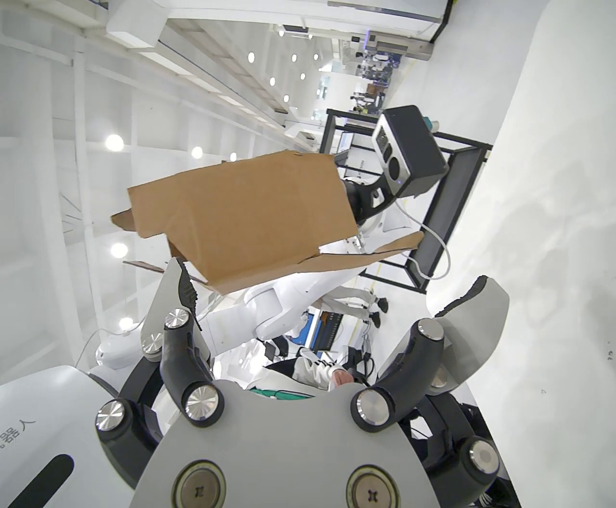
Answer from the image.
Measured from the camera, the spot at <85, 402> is 261 mm away.
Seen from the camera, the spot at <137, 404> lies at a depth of 72 mm.
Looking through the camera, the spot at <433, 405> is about 79 mm away.
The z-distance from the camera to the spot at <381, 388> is 62 mm.
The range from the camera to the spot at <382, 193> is 246 mm.
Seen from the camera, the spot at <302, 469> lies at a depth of 49 mm.
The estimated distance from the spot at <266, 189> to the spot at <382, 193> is 145 mm.
